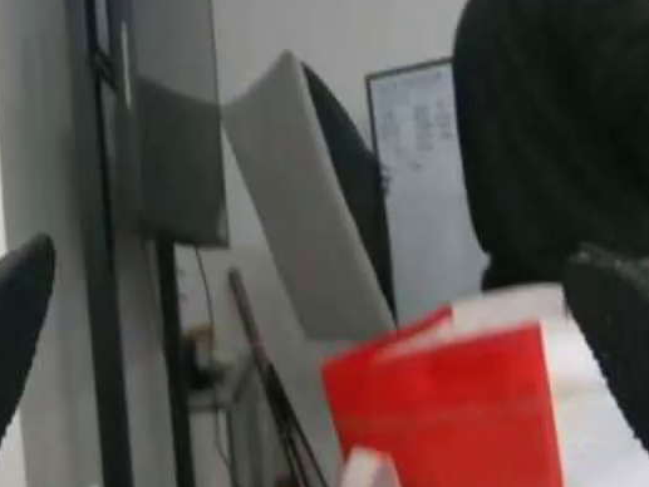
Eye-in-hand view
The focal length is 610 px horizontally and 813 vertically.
Q1. Checking: how far is point x=450, y=250 from my camera right now in mm?
A1. 2748 millimeters

Q2. Checking: how far is point x=541, y=178 from my camera right now in mm?
A2. 1107 millimeters

Q3. Checking: how far is point x=433, y=463 from my camera right now in mm?
A3. 304 millimeters

Q4. Checking: how far is point x=176, y=347 from my camera right now in mm?
A4. 1451 millimeters

Q5. Checking: how far is point x=535, y=458 from my camera right now in mm?
A5. 277 millimeters

